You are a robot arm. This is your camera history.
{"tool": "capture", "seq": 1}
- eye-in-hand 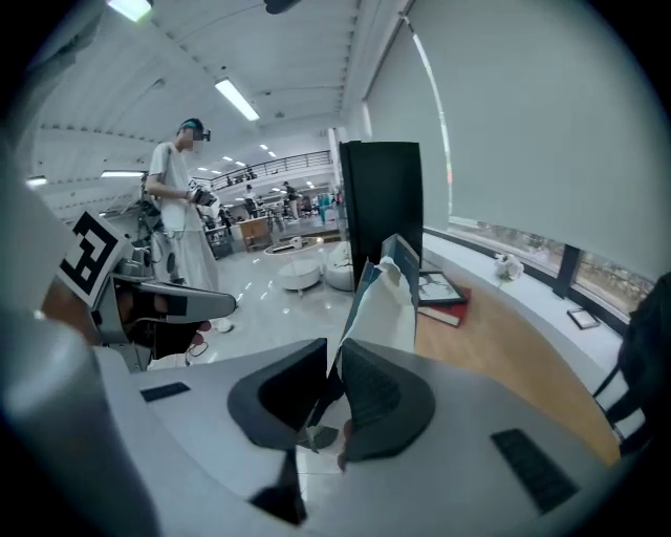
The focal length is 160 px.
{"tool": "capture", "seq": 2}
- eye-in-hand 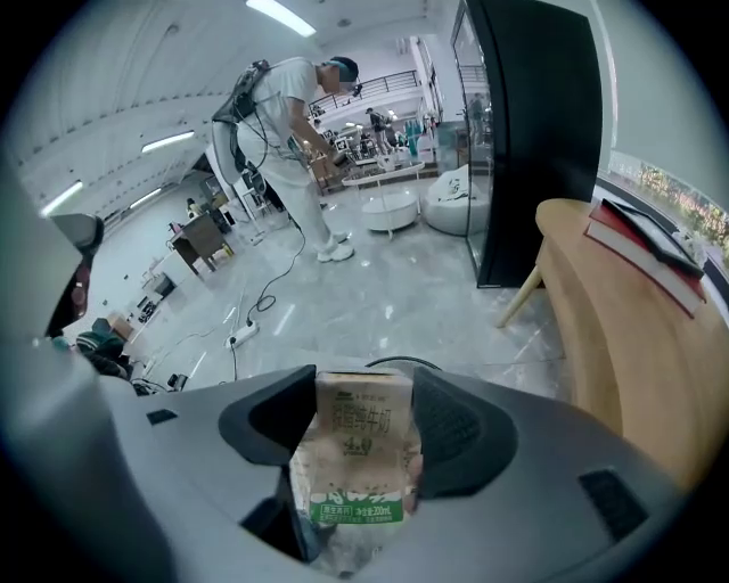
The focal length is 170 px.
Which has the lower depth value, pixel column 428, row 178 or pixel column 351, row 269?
pixel column 351, row 269
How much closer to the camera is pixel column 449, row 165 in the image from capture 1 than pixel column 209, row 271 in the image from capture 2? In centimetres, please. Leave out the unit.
120.8
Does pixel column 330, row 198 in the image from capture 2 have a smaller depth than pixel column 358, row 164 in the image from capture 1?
No.
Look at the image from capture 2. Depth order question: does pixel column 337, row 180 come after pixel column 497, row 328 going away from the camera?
Yes.
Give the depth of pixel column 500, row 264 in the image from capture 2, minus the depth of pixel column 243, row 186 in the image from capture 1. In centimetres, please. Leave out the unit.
-377.7
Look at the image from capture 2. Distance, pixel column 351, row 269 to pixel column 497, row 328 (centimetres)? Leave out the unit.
80.9
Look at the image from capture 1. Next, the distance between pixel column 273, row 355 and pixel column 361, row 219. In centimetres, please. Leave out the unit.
72.5
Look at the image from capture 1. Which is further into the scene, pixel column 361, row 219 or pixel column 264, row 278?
pixel column 264, row 278
